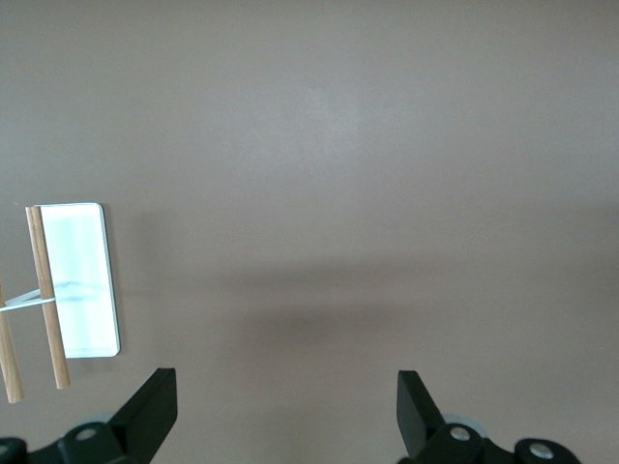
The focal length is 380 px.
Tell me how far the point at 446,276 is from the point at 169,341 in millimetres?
438

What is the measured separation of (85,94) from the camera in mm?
534

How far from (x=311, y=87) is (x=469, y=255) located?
0.334 meters

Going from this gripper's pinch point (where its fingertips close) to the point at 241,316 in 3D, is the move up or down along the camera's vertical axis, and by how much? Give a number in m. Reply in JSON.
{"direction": "down", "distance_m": 0.061}

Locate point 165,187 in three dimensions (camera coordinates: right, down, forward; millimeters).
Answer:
(-216, -72, 550)

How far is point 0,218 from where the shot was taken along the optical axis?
0.563 metres

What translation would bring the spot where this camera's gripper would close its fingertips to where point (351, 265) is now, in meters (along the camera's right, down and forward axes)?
(0.069, -0.019, 0.396)

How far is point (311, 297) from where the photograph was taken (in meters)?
0.569

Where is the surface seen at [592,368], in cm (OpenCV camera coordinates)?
(43.2, 20.5, 57.3)

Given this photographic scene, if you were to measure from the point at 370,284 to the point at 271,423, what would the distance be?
0.280 metres

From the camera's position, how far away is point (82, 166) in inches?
21.61

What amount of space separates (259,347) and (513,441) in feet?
1.420

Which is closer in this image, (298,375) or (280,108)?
(280,108)

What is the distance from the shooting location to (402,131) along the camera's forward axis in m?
0.529

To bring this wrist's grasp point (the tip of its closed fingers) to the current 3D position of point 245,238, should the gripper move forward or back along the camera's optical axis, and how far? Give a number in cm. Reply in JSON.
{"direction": "forward", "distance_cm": 39.4}

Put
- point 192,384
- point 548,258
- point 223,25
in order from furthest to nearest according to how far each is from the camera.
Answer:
point 192,384 > point 548,258 > point 223,25

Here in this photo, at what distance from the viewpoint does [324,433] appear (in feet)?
1.976

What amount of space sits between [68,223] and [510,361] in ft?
2.315

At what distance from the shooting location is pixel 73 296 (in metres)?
0.575

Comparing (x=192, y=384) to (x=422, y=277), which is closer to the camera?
(x=422, y=277)

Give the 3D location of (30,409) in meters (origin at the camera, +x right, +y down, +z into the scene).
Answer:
(-0.463, 0.284, 0.610)

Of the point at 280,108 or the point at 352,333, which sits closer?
the point at 280,108

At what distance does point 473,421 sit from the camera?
58.8 centimetres

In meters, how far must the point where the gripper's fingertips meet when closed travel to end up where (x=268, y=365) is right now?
0.450

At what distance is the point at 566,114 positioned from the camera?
519mm

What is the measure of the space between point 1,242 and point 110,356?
0.788 ft

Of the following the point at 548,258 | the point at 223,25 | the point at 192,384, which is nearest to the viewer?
the point at 223,25
